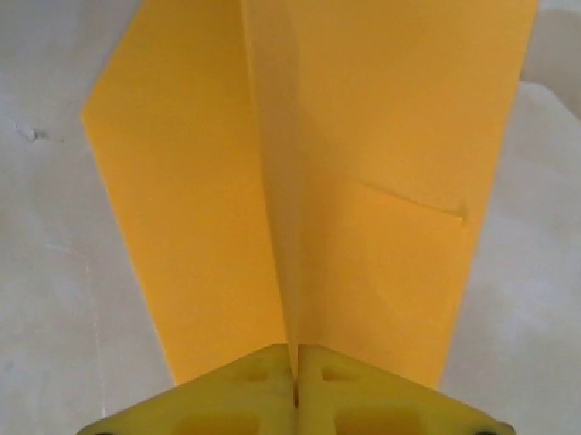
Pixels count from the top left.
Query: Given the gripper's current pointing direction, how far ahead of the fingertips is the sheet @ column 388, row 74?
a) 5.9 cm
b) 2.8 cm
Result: a
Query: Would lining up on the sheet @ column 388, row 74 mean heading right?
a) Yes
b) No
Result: a
